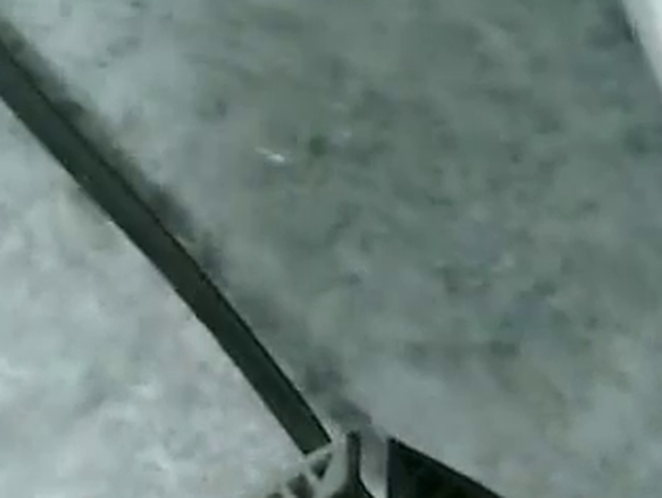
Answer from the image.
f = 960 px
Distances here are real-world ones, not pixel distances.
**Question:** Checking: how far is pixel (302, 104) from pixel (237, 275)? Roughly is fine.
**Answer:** 24 millimetres

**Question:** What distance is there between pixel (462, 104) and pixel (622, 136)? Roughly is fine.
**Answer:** 20 millimetres

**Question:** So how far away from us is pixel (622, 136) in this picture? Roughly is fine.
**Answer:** 113 millimetres

